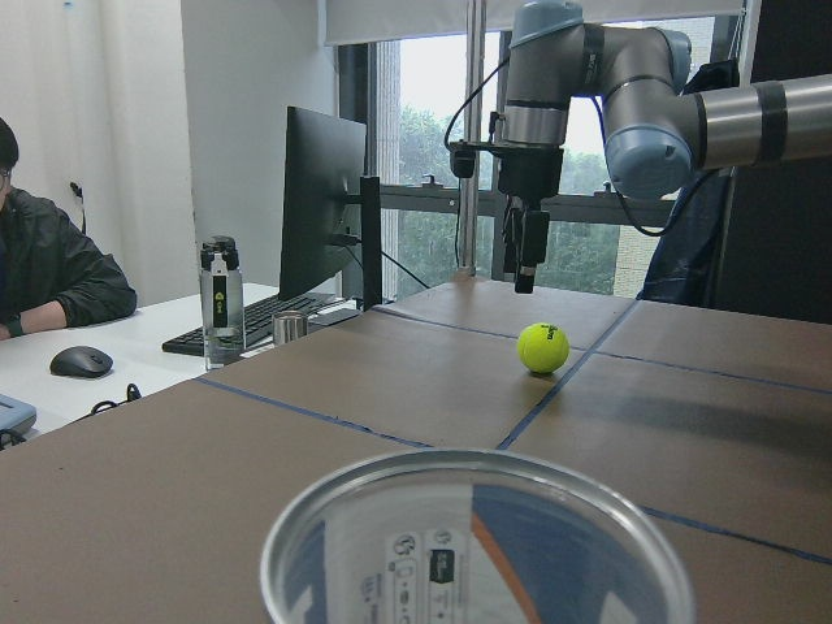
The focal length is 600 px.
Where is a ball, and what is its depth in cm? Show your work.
Location: (541, 343)
Endpoints: (518, 347), (568, 347)
Span in the image = 568 - 518 = 50 px
Physical span ≈ 6.5 cm
Depth = focal length * physical span / span in the image = 600 * 6.5 / 50 = 78.0 cm
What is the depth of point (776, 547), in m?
0.46
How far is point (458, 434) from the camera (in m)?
0.62
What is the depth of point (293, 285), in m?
1.03
